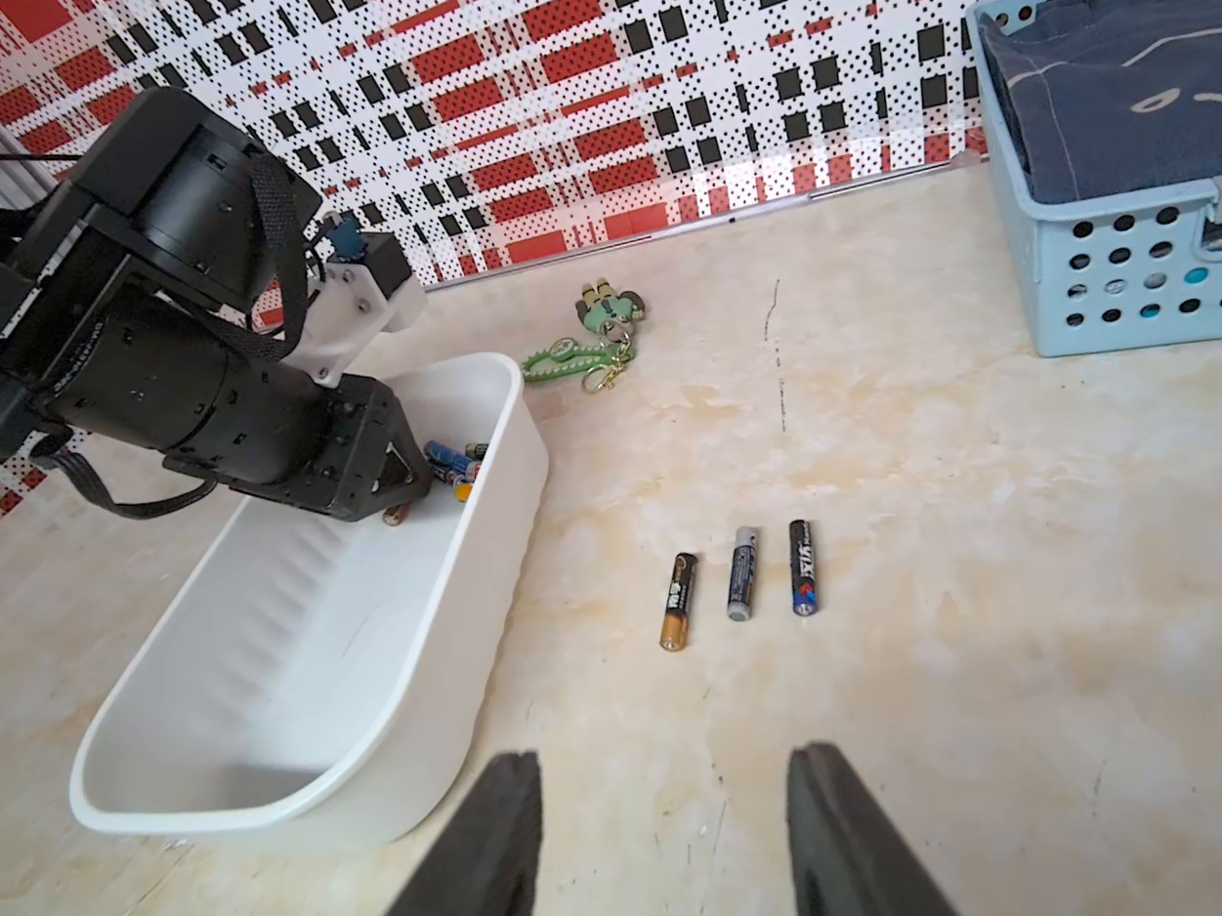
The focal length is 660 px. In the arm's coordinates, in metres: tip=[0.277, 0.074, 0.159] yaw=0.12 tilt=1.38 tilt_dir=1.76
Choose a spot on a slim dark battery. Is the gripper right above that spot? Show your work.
Slim dark battery: pixel (796, 530)
Going straight down, the gripper lands: below the picture
Error right in the picture ~ 0.020 m
Error up in the picture ~ 0.167 m
Picture right, in the arm's axes = (cos(yaw), sin(yaw)) = (cos(0.12), sin(0.12)) = (0.993, 0.120)
Picture up, in the arm's axes = (-sin(yaw), cos(yaw)) = (-0.120, 0.993)
Move = error right * picture right + error up * picture up = 0.020 * (0.993, 0.120) + 0.167 * (-0.120, 0.993) = (0.000, 0.168) m
Target = tip + move = (0.277, 0.074) + (0.000, 0.168) = (0.277, 0.242) m
Distance to move = sqrt(0.000**2 + 0.168**2) = 0.168 m
Lined up (within 0.02 m)? 0.168 >= 0.02, so no
